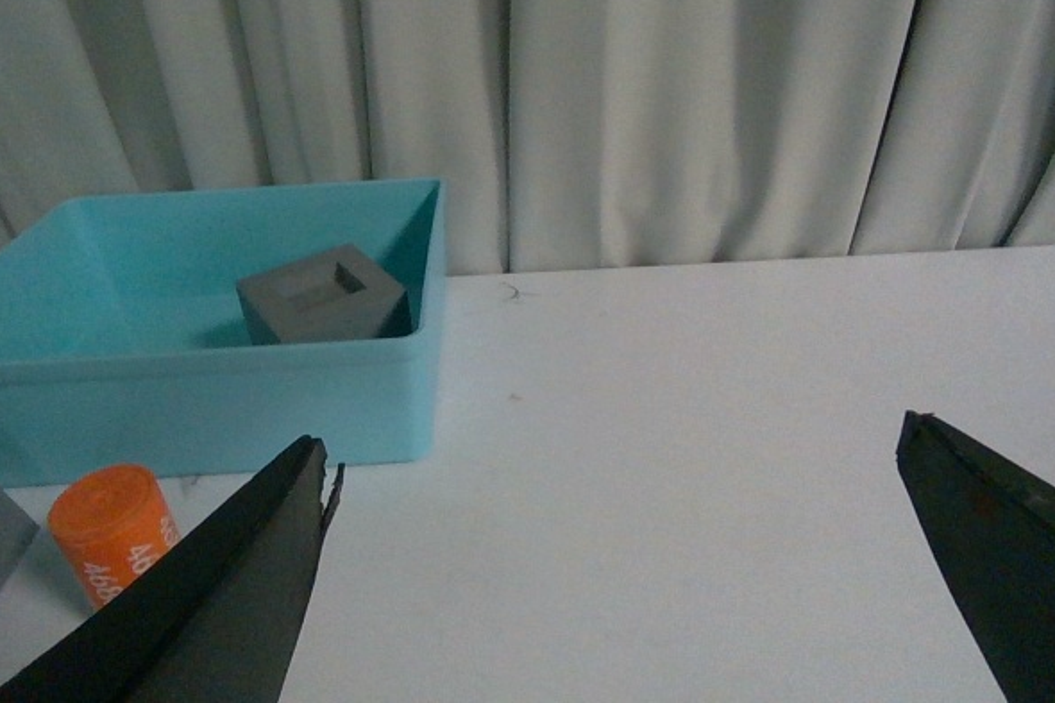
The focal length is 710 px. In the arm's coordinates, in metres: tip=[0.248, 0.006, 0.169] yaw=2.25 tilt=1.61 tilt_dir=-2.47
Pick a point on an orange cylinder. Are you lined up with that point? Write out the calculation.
Orange cylinder: at (117, 533)
Spot straight below the gripper: below the picture
Gap right in the picture ≈ -0.200 m
Gap up in the picture ≈ 0.153 m
Picture right, in the arm's axes = (cos(yaw), sin(yaw)) = (cos(2.25), sin(2.25)) = (-0.628, 0.778)
Picture up, in the arm's axes = (-sin(yaw), cos(yaw)) = (-0.778, -0.628)
Move = gap right × picture right + gap up × picture up = -0.200 × (-0.628, 0.778) + 0.153 × (-0.778, -0.628) = (0.007, -0.252) m
Target = tip + move = (0.248, 0.006) + (0.007, -0.252) = (0.255, -0.246) m
Distance to move = √(0.007² + (-0.252)²) = 0.252 m
Lined up (within 0.02 m)? 0.252 ≥ 0.02, so no
